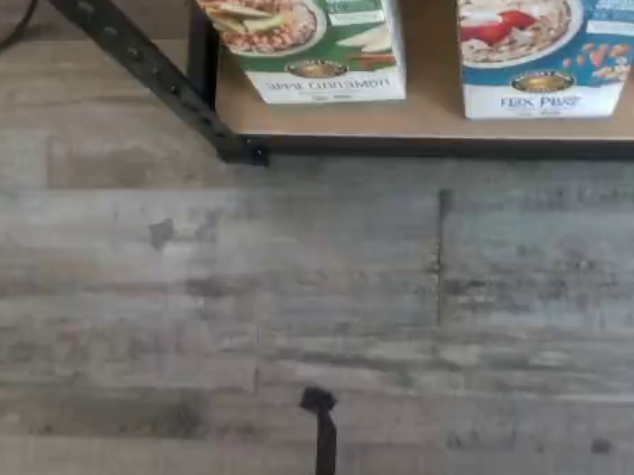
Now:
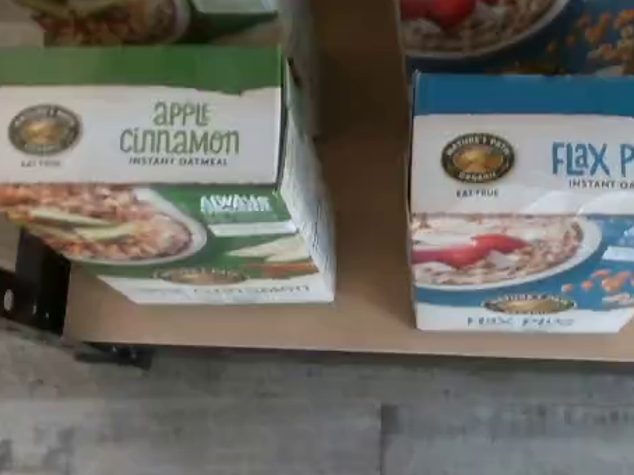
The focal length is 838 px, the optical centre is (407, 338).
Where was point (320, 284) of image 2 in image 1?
[396, 78]
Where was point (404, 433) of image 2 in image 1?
[456, 210]
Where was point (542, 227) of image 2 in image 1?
[543, 2]
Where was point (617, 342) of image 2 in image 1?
[613, 125]
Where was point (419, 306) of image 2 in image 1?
[466, 89]
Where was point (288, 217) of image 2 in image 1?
[380, 6]
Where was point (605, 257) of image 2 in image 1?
[588, 31]
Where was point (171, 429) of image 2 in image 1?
[286, 210]
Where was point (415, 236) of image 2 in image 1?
[461, 12]
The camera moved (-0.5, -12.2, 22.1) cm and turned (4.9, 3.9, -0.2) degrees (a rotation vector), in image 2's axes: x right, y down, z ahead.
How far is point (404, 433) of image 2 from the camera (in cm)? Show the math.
Match in image 1: (456, 210)
Lens distortion: small
Corrected for the turn = (456, 210) rotated by (-4.9, -3.9, 0.2) degrees = (399, 283)
Shift in y = 283 − 433 = -150 px
Pixels from centre = 283 − 338 = -55 px
Depth = (focal length × move down − pixels from centre × move ahead) / shift = (838 × (-12.2) − (-55) × 22.1) / (-150) = (-10223.6 − (-1215.5)) / (-150) = -9008.1 / (-150) = 60.1 cm
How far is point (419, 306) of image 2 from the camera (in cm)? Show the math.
Match in image 1: (466, 89)
Lens distortion: small
Corrected for the turn = (466, 89) rotated by (-4.9, -3.9, 0.2) degrees = (409, 166)
Shift in y = 166 − 306 = -140 px
Pixels from centre = 166 − 338 = -172 px
Depth = (focal length × move down − pixels from centre × move ahead) / shift = (838 × (-12.2) − (-172) × 22.1) / (-140) = (-10223.6 − (-3801.2)) / (-140) = -6422.4 / (-140) = 45.9 cm
